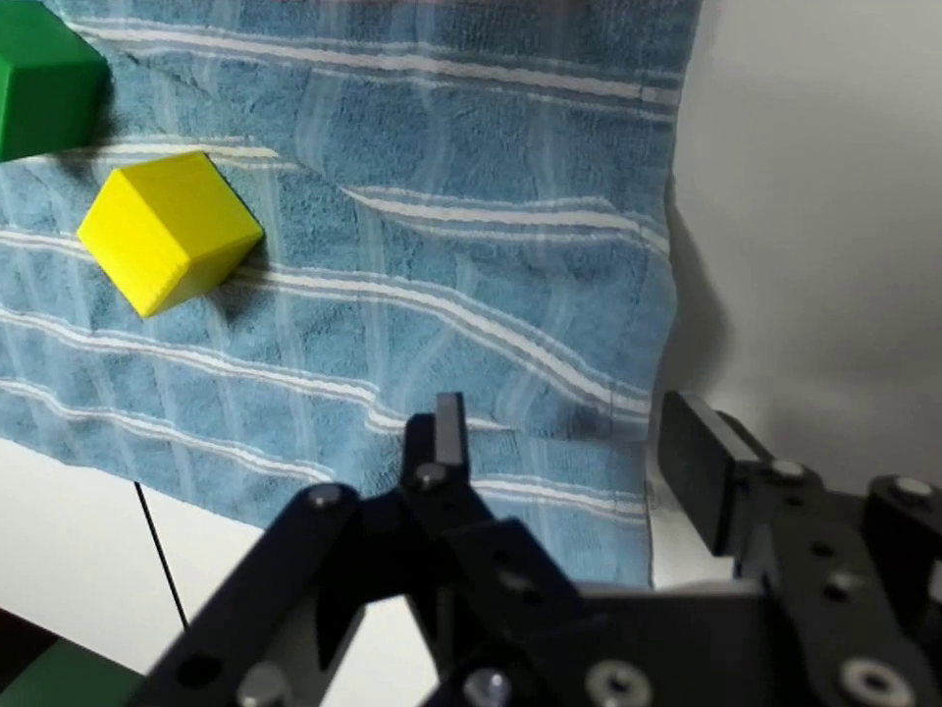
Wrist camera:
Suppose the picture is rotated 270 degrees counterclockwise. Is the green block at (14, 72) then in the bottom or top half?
top
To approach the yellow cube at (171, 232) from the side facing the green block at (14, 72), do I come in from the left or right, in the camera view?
left
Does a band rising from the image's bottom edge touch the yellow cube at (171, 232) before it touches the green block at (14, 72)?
yes
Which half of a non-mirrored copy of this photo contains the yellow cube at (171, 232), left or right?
left
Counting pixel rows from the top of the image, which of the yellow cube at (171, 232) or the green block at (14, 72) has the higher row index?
the yellow cube
